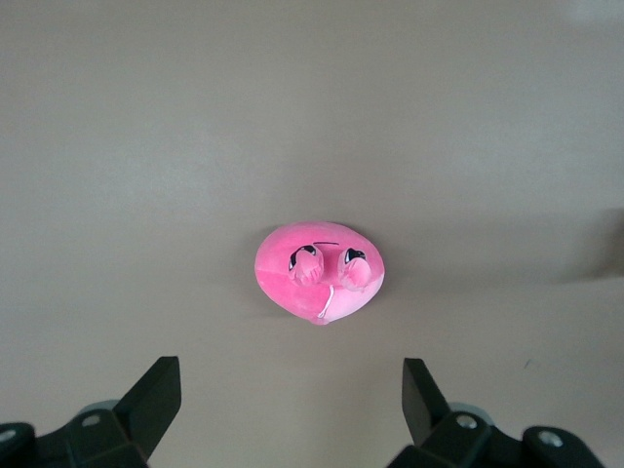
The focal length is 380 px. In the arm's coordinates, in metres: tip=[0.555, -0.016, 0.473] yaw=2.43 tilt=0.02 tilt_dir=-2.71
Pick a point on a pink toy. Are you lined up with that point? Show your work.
Pink toy: at (322, 270)
Spot straight below the gripper: (304, 273)
Gap right in the image ≈ 0.021 m
Gap up in the image ≈ 0.001 m
Image right, in the arm's axes = (cos(yaw), sin(yaw)) = (cos(2.43), sin(2.43)) = (-0.757, 0.653)
Image up, in the arm's axes = (-sin(yaw), cos(yaw)) = (-0.653, -0.757)
Move = gap right * image right + gap up * image up = 0.021 * (-0.757, 0.653) + 0.001 * (-0.653, -0.757) = (-0.017, 0.013) m
Goal = tip + move = (0.555, -0.016) + (-0.017, 0.013) = (0.538, -0.003) m
Length of the move = sqrt((-0.017)^2 + 0.013^2) = 0.021 m
Lined up (within 0.02 m)? 0.021 >= 0.02, so no
